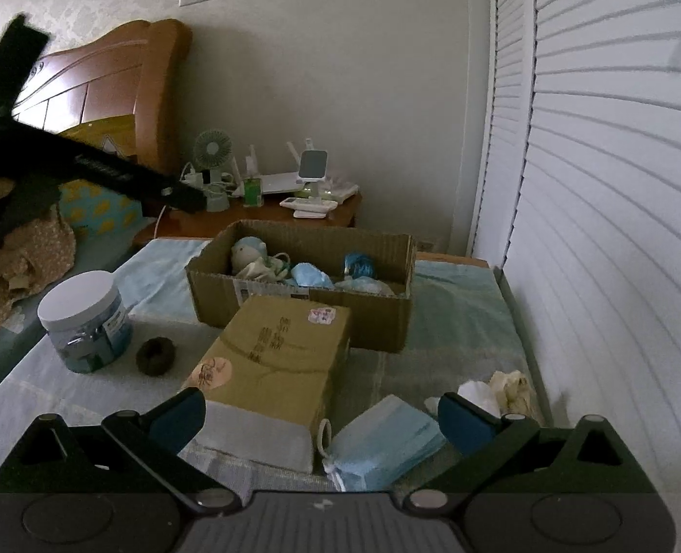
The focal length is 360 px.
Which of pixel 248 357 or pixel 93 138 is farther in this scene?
pixel 93 138

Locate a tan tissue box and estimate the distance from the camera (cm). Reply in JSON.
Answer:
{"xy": [276, 359], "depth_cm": 24.3}

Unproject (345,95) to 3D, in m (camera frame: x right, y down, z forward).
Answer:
(0.018, -0.499, 0.911)

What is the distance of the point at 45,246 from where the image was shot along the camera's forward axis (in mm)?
659

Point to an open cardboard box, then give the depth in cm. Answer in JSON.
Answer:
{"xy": [386, 311], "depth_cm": 31.5}

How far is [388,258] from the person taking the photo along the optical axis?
43.0 centimetres

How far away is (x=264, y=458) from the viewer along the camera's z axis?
22.4 cm

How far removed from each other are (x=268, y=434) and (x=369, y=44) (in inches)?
37.90

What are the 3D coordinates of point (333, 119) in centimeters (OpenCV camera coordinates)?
(-1.5, -43.8, 94.8)

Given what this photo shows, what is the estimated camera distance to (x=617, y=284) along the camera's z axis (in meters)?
0.21

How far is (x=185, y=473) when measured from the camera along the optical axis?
0.188 feet

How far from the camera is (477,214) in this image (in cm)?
92.6

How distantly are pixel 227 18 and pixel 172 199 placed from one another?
97.6 centimetres

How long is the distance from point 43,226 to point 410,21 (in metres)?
1.07

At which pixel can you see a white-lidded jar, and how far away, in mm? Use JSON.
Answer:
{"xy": [85, 321], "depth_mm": 282}

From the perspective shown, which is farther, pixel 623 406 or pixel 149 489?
pixel 623 406

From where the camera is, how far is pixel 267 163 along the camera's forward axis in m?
1.03

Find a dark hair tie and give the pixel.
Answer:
(155, 356)

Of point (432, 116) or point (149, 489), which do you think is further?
point (432, 116)

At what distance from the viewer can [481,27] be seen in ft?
2.38

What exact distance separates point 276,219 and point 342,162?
318 mm
